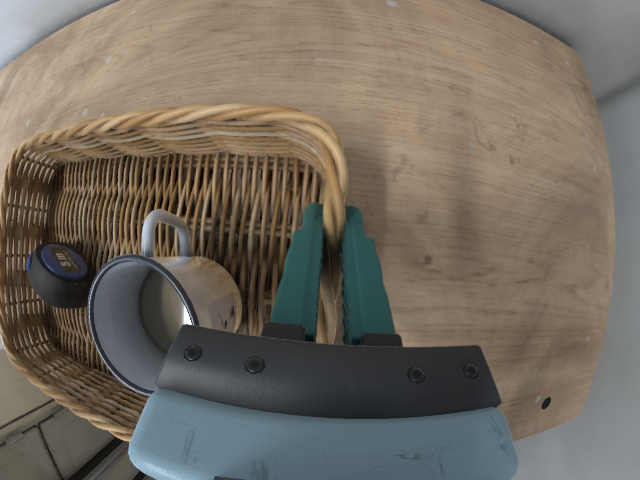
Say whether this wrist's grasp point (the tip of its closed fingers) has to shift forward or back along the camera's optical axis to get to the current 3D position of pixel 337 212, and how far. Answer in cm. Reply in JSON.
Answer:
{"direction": "back", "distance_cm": 2.9}

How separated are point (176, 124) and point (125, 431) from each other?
239 mm

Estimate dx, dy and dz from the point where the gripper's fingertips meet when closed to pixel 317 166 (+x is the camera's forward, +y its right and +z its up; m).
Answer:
(0.035, -0.010, 0.042)

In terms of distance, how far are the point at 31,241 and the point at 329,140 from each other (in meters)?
0.355

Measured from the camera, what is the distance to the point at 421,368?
0.184 feet

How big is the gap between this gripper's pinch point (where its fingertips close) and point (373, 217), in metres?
0.071

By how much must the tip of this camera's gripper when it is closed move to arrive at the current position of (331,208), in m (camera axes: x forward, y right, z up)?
(-0.027, -0.002, 0.002)

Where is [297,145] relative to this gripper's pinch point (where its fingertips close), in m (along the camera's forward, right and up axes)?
(0.017, -0.024, 0.053)

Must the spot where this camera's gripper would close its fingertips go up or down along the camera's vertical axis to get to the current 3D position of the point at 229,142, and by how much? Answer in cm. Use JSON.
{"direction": "up", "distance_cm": 6.0}

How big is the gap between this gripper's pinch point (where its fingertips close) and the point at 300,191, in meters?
0.064

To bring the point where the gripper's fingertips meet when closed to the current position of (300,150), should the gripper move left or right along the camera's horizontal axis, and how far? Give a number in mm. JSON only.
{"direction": "left", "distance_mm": 22}

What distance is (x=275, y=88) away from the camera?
23.3cm

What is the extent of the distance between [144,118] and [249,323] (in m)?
0.176

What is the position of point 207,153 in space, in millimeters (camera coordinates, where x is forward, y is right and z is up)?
(212, -97, 74)

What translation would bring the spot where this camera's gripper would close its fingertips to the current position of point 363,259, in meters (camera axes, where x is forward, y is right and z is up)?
(-0.055, 0.010, -0.023)

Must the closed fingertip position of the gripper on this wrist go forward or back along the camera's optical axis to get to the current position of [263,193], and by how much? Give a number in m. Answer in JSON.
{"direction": "forward", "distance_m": 0.050}

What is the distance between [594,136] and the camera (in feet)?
0.764

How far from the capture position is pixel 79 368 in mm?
195

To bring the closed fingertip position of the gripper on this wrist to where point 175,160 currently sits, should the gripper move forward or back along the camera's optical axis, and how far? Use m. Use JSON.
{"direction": "forward", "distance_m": 0.048}

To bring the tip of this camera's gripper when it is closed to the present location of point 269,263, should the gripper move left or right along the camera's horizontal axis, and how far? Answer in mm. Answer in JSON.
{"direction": "left", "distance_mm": 49}
